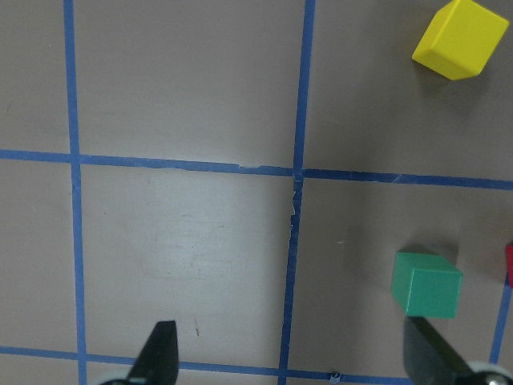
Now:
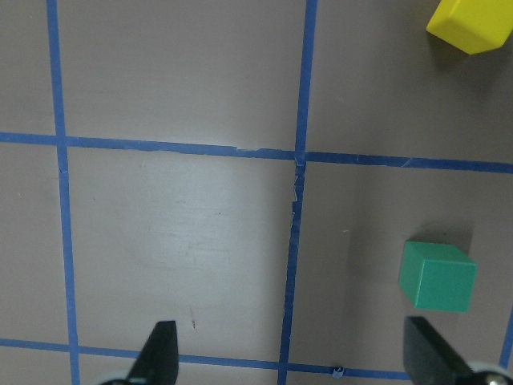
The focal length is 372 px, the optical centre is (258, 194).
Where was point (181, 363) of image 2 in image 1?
[184, 369]
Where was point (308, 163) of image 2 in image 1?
[305, 179]
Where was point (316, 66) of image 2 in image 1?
[312, 91]
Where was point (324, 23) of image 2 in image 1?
[319, 52]
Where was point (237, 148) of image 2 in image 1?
[239, 166]
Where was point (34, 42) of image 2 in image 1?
[52, 68]
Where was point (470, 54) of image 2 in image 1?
[452, 80]
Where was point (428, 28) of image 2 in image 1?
[413, 57]
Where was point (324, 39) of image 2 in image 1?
[319, 66]
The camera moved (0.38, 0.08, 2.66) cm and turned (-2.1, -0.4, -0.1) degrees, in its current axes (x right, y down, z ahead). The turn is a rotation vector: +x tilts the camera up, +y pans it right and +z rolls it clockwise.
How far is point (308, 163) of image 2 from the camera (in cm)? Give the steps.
In image 1: (305, 179)
Lens distortion: small
With the camera's turn undone = (305, 179) rotated by (2.1, 0.4, 0.1) degrees = (308, 165)
Shift in y = 165 − 163 = 2 px, too small to triangulate
Depth by eye ≈ 36.4 cm
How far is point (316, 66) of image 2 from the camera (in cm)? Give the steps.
In image 1: (312, 91)
Lens distortion: small
With the camera's turn undone = (312, 91) rotated by (2.1, 0.4, 0.1) degrees = (315, 76)
Shift in y = 76 − 66 = 10 px
Pixels from centre = 76 − 194 = -118 px
Depth = (focal length × move down − pixels from centre × move ahead) ÷ shift = (372 × 0.08 − (-118) × 2.66) ÷ 10 = (29.76 − (-313.88)) ÷ 10 = 343.64 ÷ 10 = 34.4 cm
